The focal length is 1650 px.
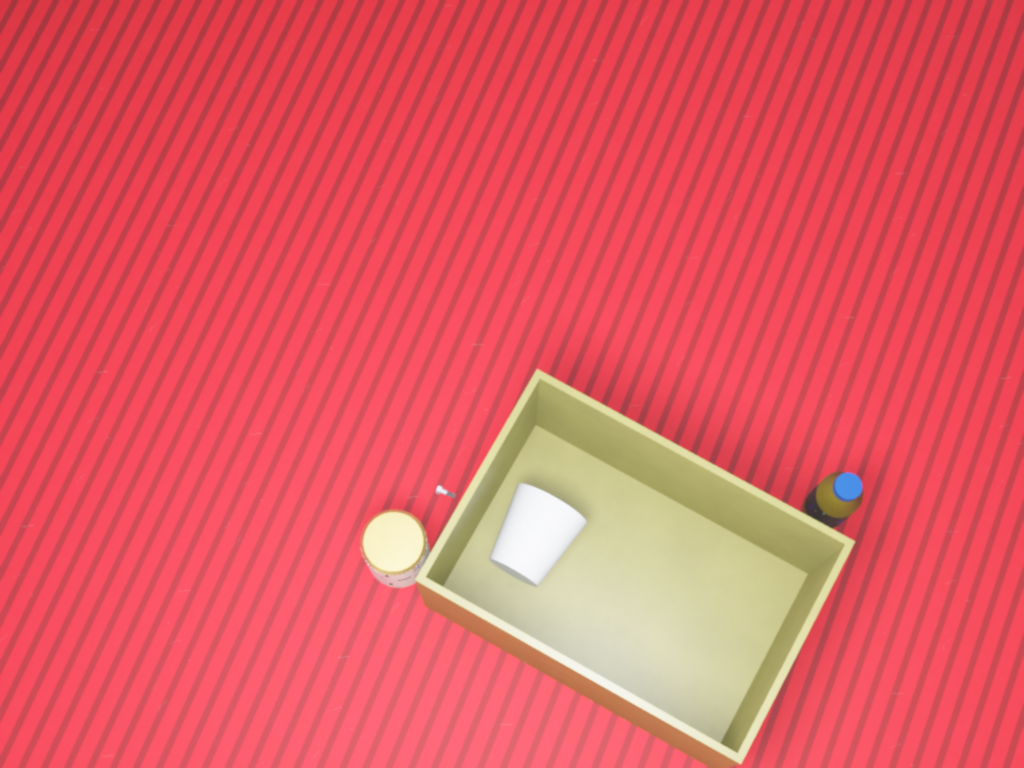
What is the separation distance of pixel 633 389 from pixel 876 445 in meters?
0.30

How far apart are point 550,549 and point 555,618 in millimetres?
101

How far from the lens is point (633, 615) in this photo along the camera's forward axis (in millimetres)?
1922

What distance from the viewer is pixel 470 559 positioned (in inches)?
76.28

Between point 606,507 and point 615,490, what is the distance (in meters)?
0.02

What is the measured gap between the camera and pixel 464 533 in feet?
6.08

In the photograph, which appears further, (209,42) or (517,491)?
(209,42)

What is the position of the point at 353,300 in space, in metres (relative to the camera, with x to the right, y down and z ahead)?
(-0.194, -0.102, 2.020)

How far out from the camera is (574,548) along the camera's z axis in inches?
76.44

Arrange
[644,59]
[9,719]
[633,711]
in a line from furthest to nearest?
[644,59] > [9,719] > [633,711]

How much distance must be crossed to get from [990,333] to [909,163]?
0.779ft

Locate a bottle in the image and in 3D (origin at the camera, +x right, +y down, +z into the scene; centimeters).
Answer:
(834, 499), at (35.9, 12.8, 184.0)

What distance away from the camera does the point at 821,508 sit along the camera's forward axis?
1.87 metres

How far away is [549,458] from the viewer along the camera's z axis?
6.459ft

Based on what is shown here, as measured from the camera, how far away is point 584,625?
191.9 centimetres

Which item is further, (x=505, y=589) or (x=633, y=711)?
(x=505, y=589)

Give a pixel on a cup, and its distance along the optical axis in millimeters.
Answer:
[534, 534], 1860 millimeters

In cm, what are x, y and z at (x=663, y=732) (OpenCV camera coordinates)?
(16.4, 37.8, 179.2)

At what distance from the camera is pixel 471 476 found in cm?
196.6
